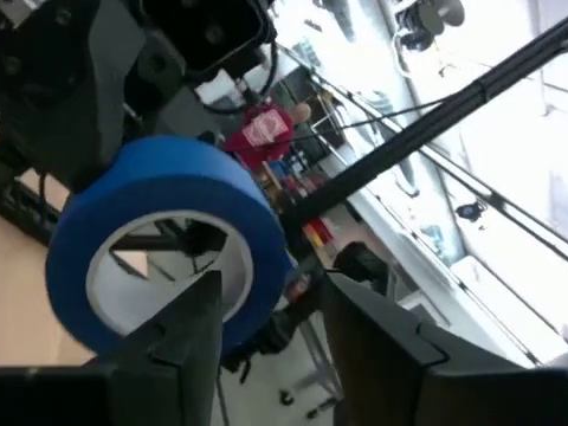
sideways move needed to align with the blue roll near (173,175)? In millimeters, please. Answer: 24 mm left or so.
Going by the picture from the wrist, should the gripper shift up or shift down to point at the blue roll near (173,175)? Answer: Needs to go up.
